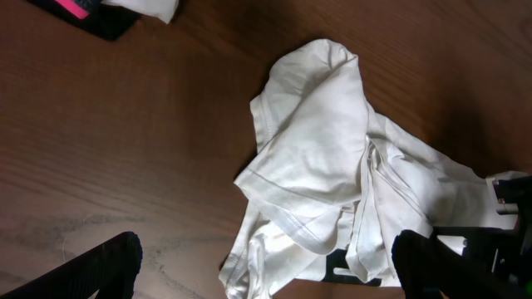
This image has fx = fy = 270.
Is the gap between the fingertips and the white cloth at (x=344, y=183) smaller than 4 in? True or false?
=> false
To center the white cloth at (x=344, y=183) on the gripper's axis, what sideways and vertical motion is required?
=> right: 3.5 in and down: 4.0 in
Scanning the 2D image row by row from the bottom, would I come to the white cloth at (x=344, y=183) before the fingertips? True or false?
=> false
